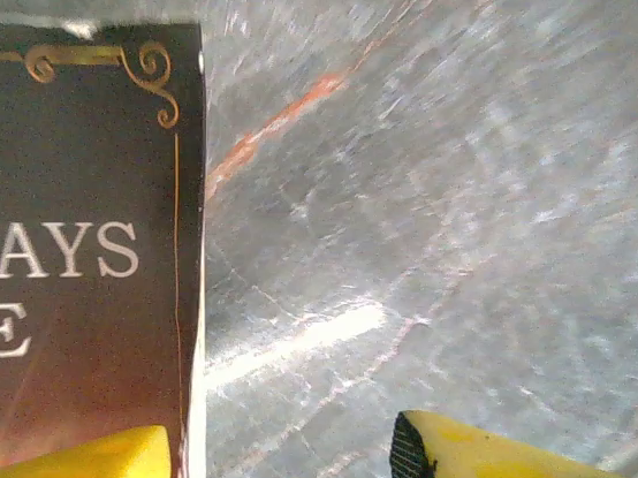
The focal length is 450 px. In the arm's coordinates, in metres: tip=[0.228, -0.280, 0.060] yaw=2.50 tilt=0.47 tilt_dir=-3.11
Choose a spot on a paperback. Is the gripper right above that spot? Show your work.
Paperback: at (52, 256)
Going straight down, the gripper lands at: (223, 358)
Offset right in the picture ≈ -0.043 m
Offset up in the picture ≈ 0.036 m
Picture right, in the arm's axes = (cos(yaw), sin(yaw)) = (cos(2.50), sin(2.50)) = (-0.801, 0.598)
Picture up, in the arm's axes = (-sin(yaw), cos(yaw)) = (-0.598, -0.801)
Move = offset right · picture right + offset up · picture up = -0.043 · (-0.801, 0.598) + 0.036 · (-0.598, -0.801) = (0.013, -0.055) m
Goal = tip + move = (0.228, -0.280) + (0.013, -0.055) = (0.241, -0.335) m
Length of the move = √(0.013² + (-0.055)²) = 0.057 m
Lined up (within 0.02 m)? 0.057 ≥ 0.02, so no
